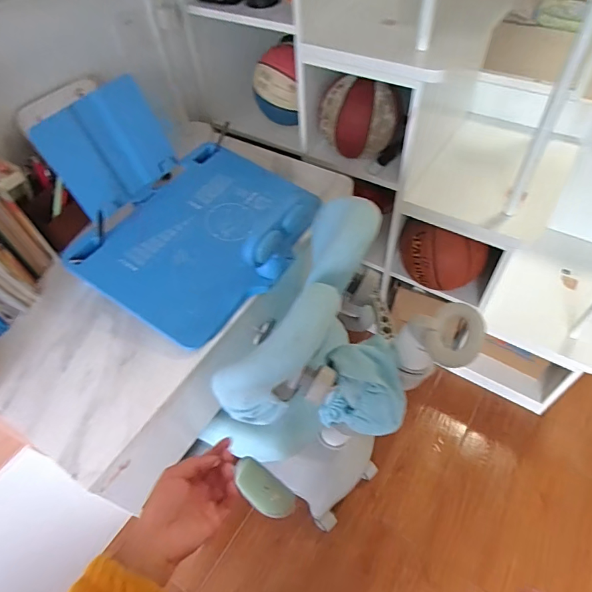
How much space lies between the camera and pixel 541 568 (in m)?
1.079

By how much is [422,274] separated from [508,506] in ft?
2.347

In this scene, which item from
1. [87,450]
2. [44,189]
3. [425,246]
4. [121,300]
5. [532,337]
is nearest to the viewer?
[87,450]

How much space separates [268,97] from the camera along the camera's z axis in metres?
1.096

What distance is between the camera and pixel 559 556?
1095mm

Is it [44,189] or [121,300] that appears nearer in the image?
[121,300]

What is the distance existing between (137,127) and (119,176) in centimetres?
10.6

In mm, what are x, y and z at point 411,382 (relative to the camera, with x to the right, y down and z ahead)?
(206, 153, 734)

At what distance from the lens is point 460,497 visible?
1.217 meters

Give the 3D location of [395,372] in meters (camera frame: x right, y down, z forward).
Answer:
(0.164, 0.125, 0.678)

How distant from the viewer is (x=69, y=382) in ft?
2.371

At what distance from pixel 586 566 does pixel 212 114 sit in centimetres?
159.6

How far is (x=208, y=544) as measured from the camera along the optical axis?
3.945 ft

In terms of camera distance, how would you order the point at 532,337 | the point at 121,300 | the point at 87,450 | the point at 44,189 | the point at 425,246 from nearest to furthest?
the point at 87,450 < the point at 121,300 < the point at 44,189 < the point at 425,246 < the point at 532,337

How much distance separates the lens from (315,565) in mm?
1147

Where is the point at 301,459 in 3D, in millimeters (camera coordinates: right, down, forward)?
(16, 458, 1162)

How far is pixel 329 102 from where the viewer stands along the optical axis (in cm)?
101.4

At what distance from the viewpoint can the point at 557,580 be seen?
1058mm

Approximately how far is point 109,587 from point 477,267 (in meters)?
1.025

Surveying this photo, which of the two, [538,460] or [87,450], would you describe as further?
[538,460]

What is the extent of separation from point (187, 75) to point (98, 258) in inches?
23.65

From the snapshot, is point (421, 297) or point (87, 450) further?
point (421, 297)

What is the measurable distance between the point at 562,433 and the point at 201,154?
1.344 m
